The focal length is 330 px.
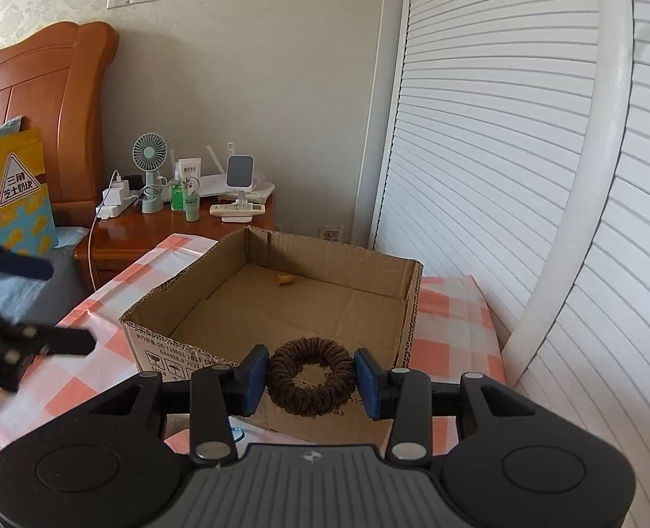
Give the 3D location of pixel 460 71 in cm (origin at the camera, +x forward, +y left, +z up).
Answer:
(54.5, -27.3, 38.5)

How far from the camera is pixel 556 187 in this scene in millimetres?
347

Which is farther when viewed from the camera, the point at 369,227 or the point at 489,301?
the point at 369,227

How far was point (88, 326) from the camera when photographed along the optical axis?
13.56 inches

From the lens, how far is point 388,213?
0.978m

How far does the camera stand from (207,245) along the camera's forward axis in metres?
0.555

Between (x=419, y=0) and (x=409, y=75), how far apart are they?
0.236 m

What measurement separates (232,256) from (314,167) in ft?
2.168

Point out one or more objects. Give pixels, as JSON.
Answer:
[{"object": "open cardboard box", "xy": [408, 311]}, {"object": "brown knitted scrunchie", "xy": [311, 378]}]

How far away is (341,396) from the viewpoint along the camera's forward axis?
0.129 metres

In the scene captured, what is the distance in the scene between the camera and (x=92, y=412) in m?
0.059

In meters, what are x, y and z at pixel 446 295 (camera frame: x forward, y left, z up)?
(0.483, -0.185, -0.046)

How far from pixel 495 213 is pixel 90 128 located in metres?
0.961

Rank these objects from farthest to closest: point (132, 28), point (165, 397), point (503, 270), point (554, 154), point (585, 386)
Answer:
point (132, 28) > point (503, 270) > point (554, 154) > point (585, 386) > point (165, 397)

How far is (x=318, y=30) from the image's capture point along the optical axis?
813 millimetres

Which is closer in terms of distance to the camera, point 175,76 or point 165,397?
point 165,397

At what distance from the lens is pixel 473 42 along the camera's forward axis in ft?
1.576

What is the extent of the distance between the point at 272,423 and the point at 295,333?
0.126m
